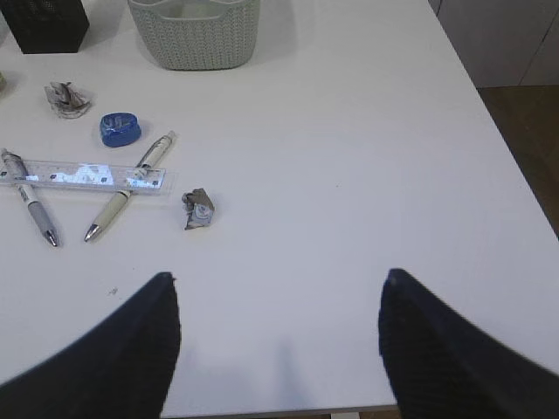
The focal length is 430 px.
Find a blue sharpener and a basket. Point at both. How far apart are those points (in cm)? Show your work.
Blue sharpener: pixel (119, 127), depth ~ 45.2 cm
Basket: pixel (187, 34), depth ~ 49.3 cm
Gap in the image plane ~ 12.8 cm
Depth gap = 49.3 - 45.2 = 4.1 cm
Distance = sqrt(gap in the image plane**2 + depth gap**2) = sqrt(12.8**2 + 4.1**2) = 13.4 cm
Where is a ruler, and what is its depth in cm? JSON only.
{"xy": [90, 176], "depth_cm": 41.7}
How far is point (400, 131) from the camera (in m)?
0.474
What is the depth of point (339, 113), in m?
0.494
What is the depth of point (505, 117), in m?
1.566
